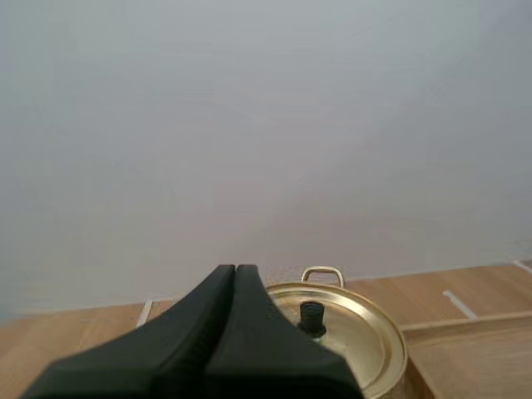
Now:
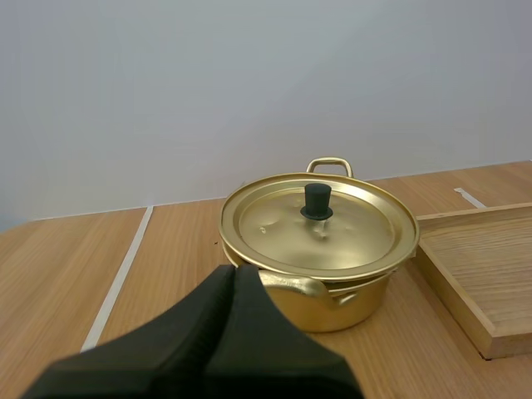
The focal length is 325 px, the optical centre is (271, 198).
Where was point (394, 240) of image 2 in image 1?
[384, 360]
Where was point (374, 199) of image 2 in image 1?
[366, 313]
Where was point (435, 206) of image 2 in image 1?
[426, 311]
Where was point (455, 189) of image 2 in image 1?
[444, 293]
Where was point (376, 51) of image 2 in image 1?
[364, 168]
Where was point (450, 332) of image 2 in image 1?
out of view
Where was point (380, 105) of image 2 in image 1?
[369, 212]
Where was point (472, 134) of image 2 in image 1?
[456, 238]
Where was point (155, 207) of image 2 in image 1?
[153, 303]
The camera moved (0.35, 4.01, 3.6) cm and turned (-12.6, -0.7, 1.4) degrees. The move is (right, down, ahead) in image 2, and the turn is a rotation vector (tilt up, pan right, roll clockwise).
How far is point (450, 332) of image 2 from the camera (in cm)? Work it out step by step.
In image 1: out of view, so can't triangulate
Estimated depth ≈ 25.8 cm
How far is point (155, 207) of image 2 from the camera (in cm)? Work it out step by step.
In image 1: (153, 303)
Lens distortion: small
Without the rotation = (153, 303) rotated by (12.6, 0.7, -1.4) degrees = (164, 231)
Shift in y = 231 − 207 = 24 px
Pixels from centre = 231 − 198 = 33 px
Depth = (focal length × move down − pixels from centre × move ahead) ÷ shift = (325 × 4.01 − 33 × 3.6) ÷ 24 = (1303.25 − 118.8) ÷ 24 = 1184.45 ÷ 24 = 49.4 cm
